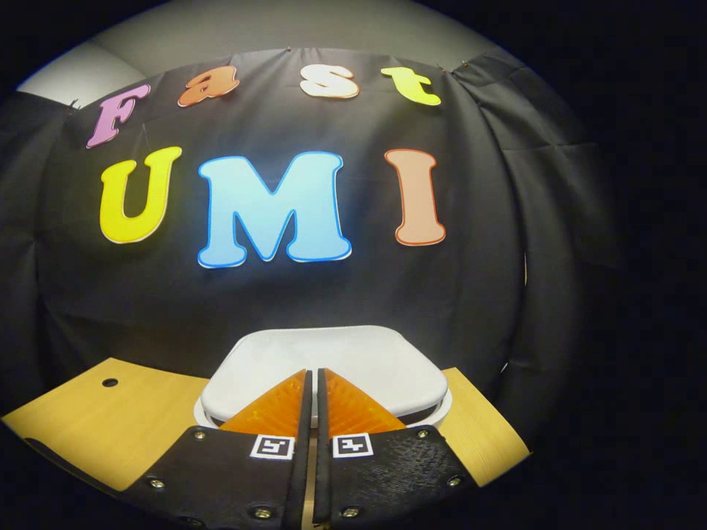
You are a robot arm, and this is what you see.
the spot at 209,345 or the spot at 439,266 farther away = the spot at 439,266
depth to the spot at 401,313 = 559 mm
nearer to lens (the spot at 482,277 / the spot at 211,301) = the spot at 211,301
the spot at 462,253 z-depth = 588 mm
the spot at 156,403 distance from lens = 294 mm
